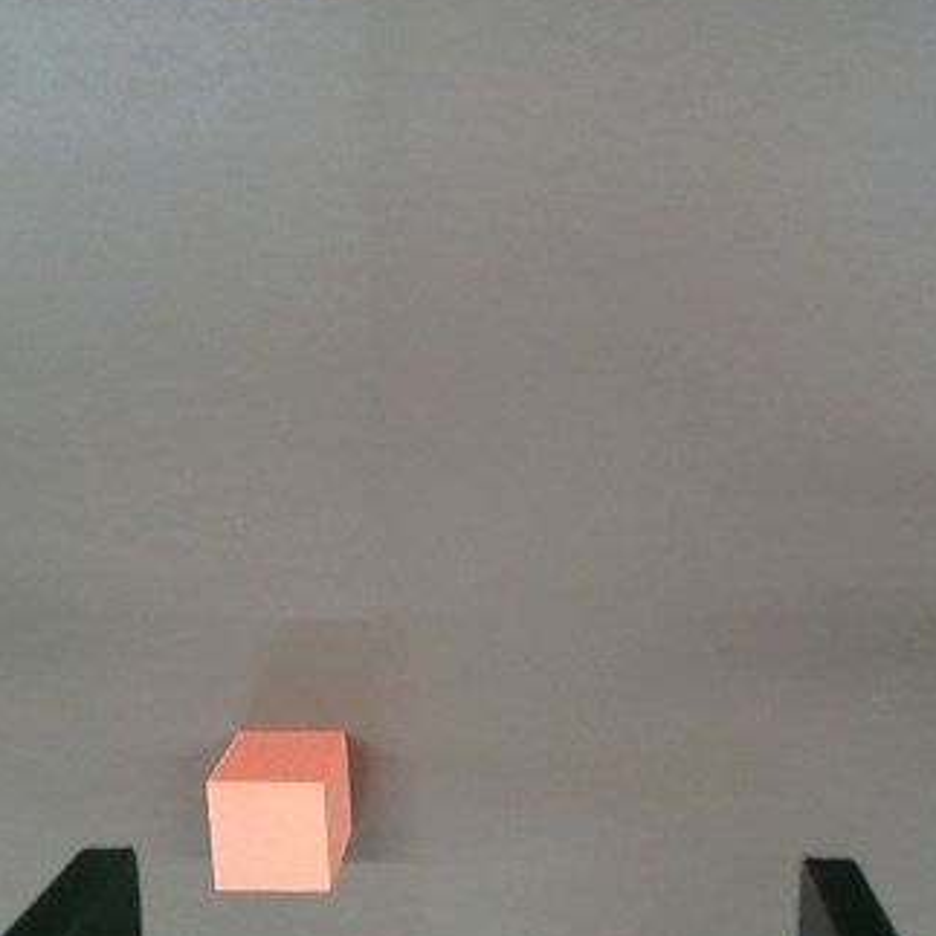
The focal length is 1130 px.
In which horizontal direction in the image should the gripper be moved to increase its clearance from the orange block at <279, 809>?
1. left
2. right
2. right
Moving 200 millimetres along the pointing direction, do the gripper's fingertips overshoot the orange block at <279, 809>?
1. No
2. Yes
1. No
